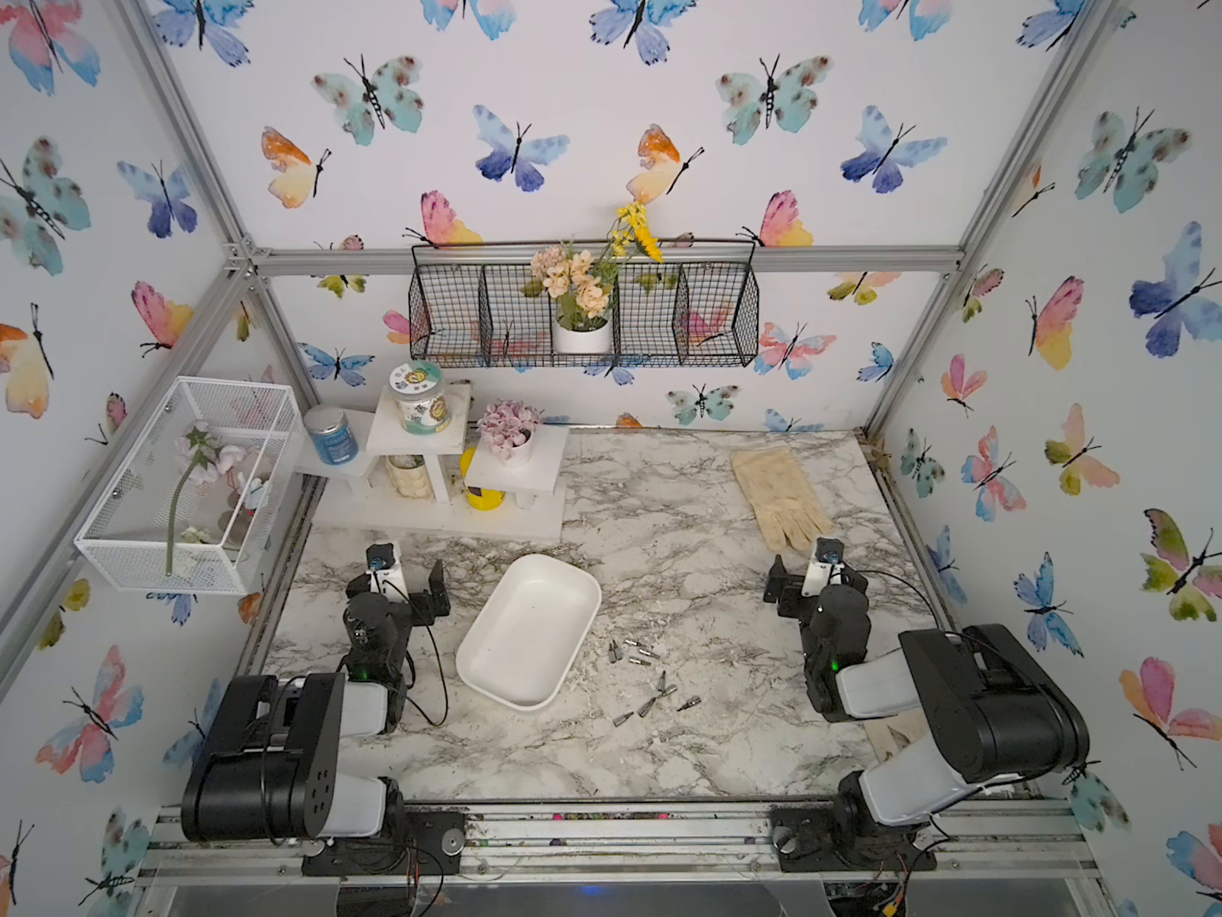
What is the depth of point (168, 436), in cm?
73.6
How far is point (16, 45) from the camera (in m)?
0.592
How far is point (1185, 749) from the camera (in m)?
0.630
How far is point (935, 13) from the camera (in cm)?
72.9
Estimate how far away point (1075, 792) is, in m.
0.773
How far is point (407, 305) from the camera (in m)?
0.898
